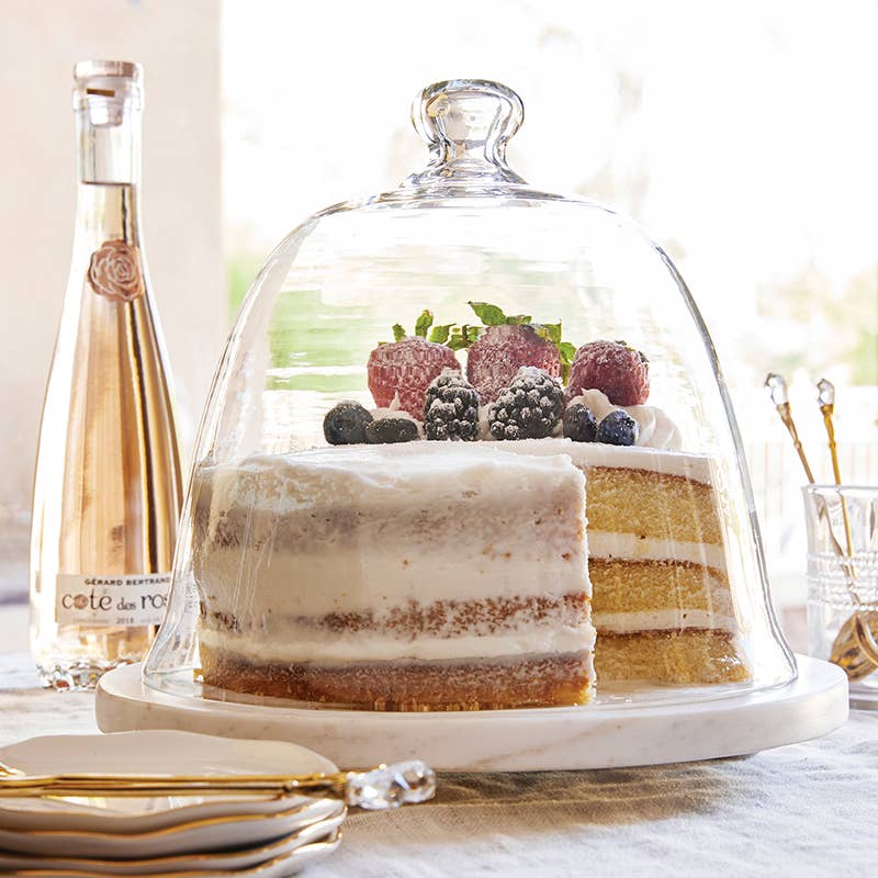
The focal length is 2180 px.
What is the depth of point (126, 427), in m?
1.158
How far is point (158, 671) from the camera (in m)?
0.947
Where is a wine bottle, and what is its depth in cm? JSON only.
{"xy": [105, 417], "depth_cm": 115.5}
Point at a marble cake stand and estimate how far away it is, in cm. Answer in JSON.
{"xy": [507, 727], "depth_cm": 81.7}
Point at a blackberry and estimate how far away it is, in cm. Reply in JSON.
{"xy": [527, 406], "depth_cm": 91.1}
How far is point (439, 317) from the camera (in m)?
0.952
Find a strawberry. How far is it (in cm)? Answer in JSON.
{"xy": [510, 350], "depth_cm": 93.9}
